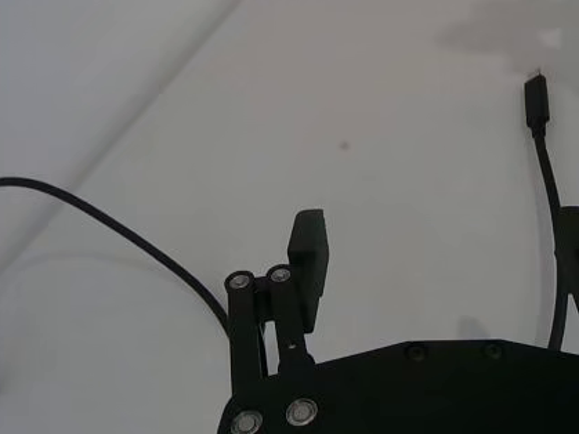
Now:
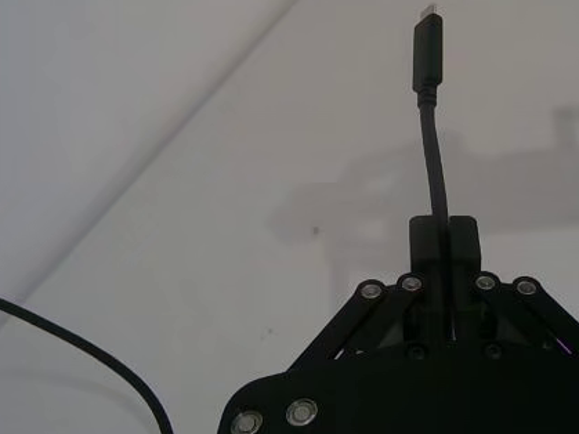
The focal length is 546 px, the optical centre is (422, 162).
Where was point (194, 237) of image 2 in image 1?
[219, 147]
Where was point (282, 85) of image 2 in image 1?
out of view
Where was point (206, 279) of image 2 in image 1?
[232, 191]
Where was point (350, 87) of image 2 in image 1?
out of view
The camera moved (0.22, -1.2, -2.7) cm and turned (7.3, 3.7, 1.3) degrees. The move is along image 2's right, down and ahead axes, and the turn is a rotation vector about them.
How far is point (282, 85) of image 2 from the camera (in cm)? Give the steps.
Same point in image 1: out of view, so can't triangulate
Estimated depth: about 42.6 cm
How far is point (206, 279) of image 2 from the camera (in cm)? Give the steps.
Same point in image 1: (232, 191)
Lens distortion: small
With the camera's turn undone = (232, 191) rotated by (-7.3, -3.7, -1.3) degrees = (190, 268)
Disparity in x = 190 - 206 = -16 px
Pixels from centre = 190 - 422 = -232 px
Depth = (focal length * move right - pixels from centre * move ahead) / disparity = (546 * 0.22 - (-232) * (-2.7)) / (-16) = (120.12 - 626.4) / (-16) = -506.28 / (-16) = 31.6 cm
